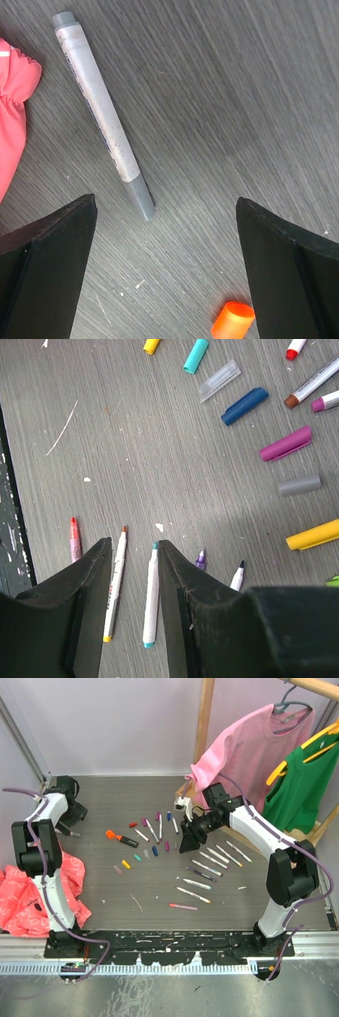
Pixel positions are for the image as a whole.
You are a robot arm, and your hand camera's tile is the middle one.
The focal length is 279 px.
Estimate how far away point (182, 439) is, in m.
0.28
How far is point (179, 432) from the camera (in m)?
0.28
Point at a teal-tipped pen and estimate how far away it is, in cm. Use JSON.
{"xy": [151, 593], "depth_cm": 28.9}
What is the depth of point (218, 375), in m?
0.26
